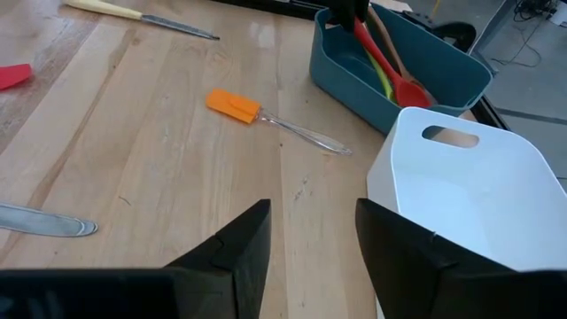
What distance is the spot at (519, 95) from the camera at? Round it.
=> Around 95in.
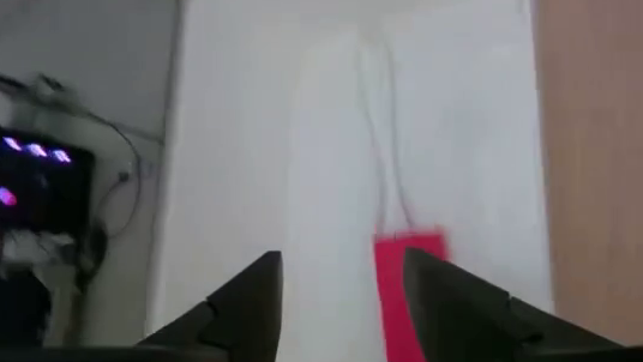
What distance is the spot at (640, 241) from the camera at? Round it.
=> Around 5in.
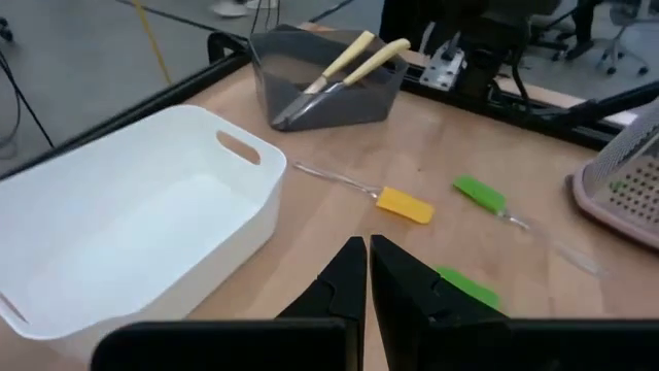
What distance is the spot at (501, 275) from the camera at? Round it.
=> Around 12in.
